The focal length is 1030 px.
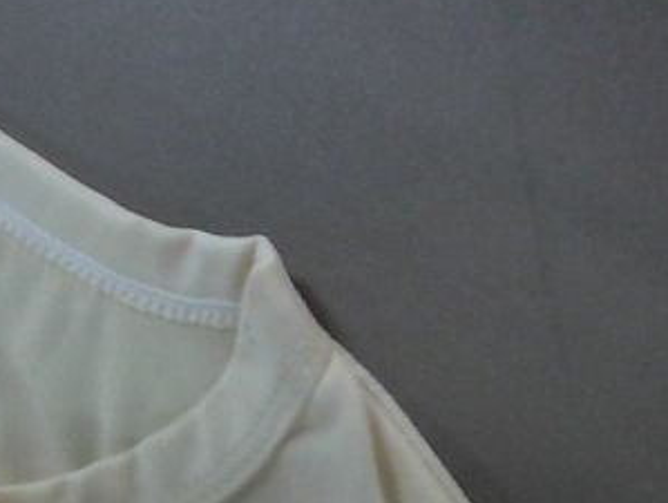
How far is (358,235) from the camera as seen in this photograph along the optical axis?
181mm

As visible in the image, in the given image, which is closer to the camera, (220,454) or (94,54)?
(220,454)

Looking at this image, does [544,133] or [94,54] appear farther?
[94,54]

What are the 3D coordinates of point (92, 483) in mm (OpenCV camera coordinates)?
(-44, 42, 184)

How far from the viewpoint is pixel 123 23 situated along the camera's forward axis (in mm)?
203

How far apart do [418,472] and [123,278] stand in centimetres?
6.6

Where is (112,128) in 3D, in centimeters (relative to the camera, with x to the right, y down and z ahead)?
(-4.2, -2.3, 19.9)

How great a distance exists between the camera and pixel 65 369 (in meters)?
0.192

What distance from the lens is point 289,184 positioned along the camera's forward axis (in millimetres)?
186

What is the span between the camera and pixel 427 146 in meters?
0.180

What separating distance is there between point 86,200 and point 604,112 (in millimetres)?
95

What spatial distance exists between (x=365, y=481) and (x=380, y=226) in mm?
44

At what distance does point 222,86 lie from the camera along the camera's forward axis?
7.63 inches

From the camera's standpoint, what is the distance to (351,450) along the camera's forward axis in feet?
0.562

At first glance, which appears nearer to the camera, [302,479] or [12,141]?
[302,479]

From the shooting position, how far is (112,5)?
204 millimetres

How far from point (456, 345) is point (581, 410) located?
0.075 feet

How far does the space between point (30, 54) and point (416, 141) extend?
0.081 meters

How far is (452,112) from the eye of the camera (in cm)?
18.0

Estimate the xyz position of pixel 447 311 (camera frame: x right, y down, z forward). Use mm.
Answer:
(19, 10, 174)
